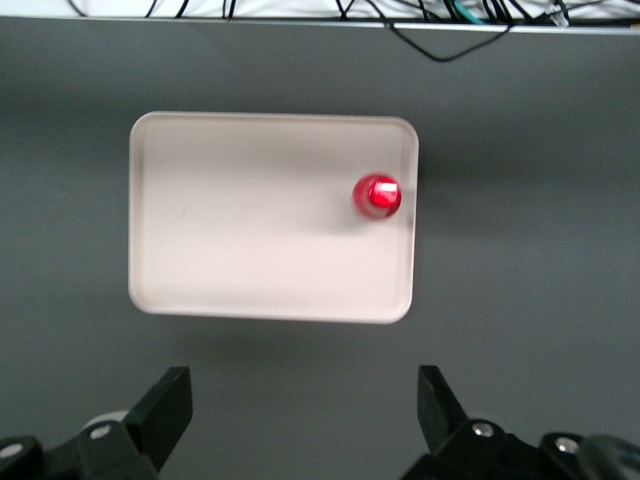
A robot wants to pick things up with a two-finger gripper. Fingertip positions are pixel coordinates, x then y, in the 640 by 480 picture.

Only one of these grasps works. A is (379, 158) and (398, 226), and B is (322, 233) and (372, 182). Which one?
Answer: A

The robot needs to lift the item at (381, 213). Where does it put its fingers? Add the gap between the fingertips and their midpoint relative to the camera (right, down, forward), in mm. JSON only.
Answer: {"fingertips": [[365, 168], [394, 223]], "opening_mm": 63, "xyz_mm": [57, -46, 398]}

